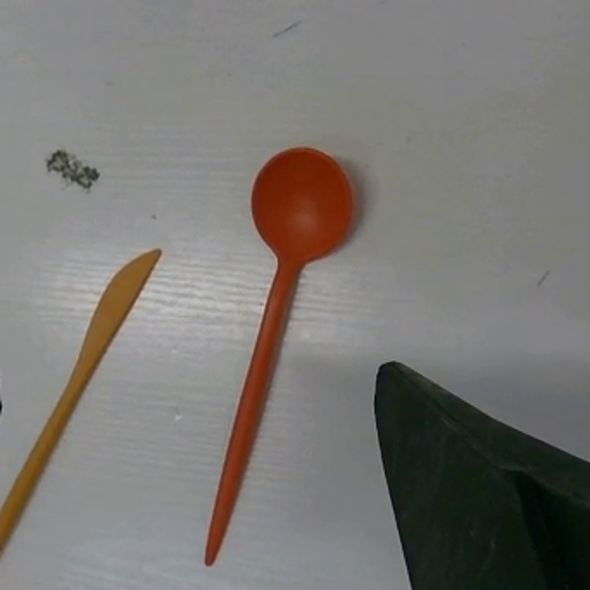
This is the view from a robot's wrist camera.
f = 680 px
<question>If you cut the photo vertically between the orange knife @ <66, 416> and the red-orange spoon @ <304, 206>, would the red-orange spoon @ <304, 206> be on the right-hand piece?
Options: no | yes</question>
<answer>yes</answer>
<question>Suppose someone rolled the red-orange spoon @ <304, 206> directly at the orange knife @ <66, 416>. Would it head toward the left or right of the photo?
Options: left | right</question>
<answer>left</answer>
